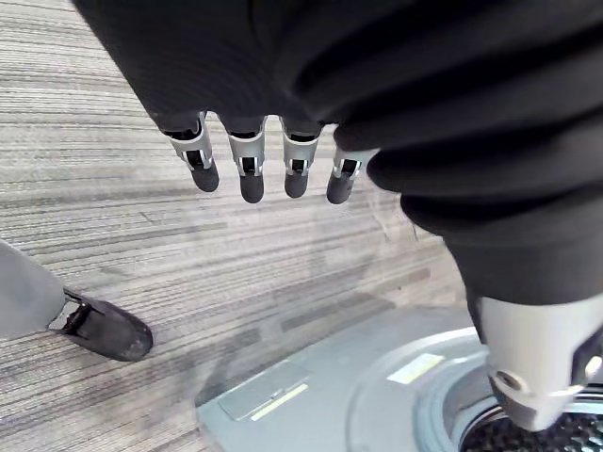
- What's the 3D distance the point at x=418, y=382 to the point at x=532, y=370?
- 0.314 meters
- How far away does the point at x=129, y=181 sit from the point where this was shot?
- 0.473 meters
- How much distance separates the camera from the point at x=185, y=243?
- 0.504 meters
